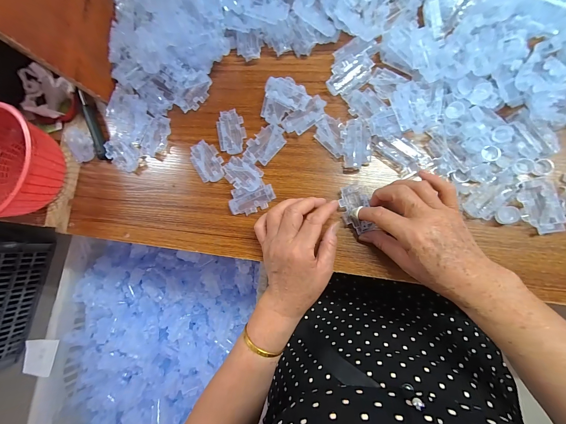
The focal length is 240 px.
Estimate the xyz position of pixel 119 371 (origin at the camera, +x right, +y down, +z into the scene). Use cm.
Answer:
(-48.6, 47.4, 72.1)

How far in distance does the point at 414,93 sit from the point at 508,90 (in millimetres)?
110

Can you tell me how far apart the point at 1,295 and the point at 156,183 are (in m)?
1.340

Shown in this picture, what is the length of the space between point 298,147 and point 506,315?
0.309 m

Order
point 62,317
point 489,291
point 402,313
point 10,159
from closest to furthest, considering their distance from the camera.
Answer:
point 489,291, point 402,313, point 10,159, point 62,317

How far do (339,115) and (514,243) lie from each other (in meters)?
0.284

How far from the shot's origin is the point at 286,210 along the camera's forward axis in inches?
11.93

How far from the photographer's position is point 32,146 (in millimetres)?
356

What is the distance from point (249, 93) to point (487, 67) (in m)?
0.324

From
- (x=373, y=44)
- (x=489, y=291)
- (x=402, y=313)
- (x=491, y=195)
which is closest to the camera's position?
(x=489, y=291)

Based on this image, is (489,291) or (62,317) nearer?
(489,291)

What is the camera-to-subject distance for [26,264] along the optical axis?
3.909ft

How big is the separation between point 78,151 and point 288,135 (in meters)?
0.377

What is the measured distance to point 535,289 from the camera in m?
0.296

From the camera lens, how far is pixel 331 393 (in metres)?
0.244

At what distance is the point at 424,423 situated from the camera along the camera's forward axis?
0.199 metres

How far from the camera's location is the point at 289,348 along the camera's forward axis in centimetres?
41.7

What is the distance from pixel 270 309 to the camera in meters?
0.311

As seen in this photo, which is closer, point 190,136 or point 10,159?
point 190,136

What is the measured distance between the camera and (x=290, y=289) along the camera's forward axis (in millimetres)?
294

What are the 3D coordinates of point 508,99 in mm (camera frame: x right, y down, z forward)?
(289, -145, 311)

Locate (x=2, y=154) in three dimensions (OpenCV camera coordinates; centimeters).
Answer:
(-51.4, -10.6, 44.4)

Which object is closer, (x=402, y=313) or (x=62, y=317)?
(x=402, y=313)
